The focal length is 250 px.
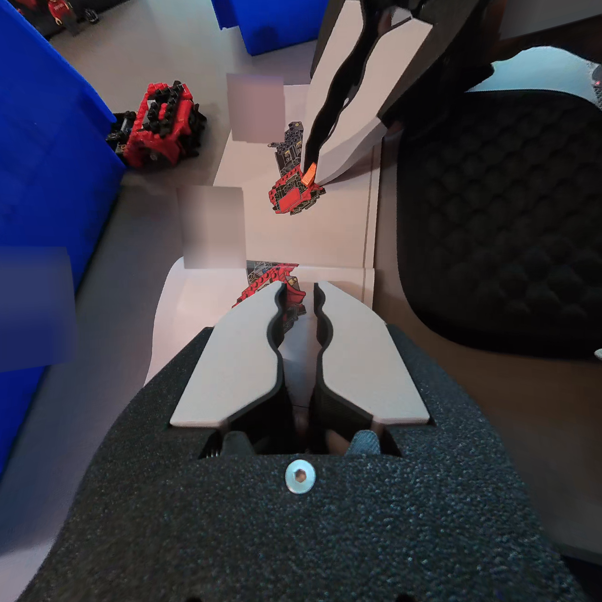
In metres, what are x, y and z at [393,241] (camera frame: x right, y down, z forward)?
(0.061, -0.039, 0.166)

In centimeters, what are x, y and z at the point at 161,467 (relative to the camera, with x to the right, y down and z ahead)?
(-3.0, 3.6, 5.5)

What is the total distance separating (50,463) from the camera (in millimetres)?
144

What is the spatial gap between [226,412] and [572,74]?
331 millimetres

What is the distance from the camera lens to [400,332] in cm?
9.1

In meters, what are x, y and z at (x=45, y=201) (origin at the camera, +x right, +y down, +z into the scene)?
(-0.153, -0.060, 0.152)

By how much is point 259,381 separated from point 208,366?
0.02m

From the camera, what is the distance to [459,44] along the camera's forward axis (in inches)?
4.70

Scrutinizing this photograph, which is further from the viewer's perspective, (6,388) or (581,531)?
(6,388)

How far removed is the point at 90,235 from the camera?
0.18 m

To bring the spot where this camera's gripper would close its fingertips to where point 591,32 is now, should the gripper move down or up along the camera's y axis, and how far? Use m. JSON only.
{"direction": "up", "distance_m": 0.142}

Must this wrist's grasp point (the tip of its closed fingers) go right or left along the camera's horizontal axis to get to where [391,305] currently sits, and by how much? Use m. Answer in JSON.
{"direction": "right", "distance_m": 0.055}

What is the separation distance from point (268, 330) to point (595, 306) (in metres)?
0.15

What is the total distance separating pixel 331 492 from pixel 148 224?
0.22 m

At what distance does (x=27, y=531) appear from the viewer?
133 millimetres

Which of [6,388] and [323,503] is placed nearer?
[323,503]

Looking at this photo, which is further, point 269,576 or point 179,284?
point 179,284

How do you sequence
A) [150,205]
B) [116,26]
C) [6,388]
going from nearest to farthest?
1. [6,388]
2. [150,205]
3. [116,26]

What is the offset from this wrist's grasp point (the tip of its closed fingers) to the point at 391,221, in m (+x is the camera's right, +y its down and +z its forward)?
(0.062, -0.045, 0.027)

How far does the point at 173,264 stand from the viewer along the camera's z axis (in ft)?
0.59

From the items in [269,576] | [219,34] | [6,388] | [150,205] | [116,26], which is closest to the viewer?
[269,576]

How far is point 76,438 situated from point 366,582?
0.18 meters

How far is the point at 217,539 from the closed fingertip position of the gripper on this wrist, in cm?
11.4

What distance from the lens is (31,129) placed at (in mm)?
140

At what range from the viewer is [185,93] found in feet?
0.68

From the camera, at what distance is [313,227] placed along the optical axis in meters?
0.18

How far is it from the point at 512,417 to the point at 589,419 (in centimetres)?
3.4
